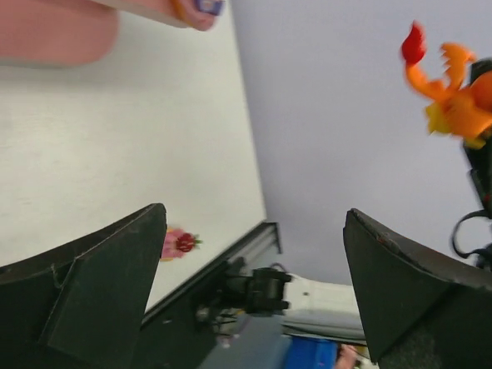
[request] Camera's-eye view: which sideways move, left or right, would risk hitting the orange figurine at [478, 99]?
[reply] right
[request] To centre the orange figurine at [478, 99], which direction would be productive to pan, left or right?
[reply] right
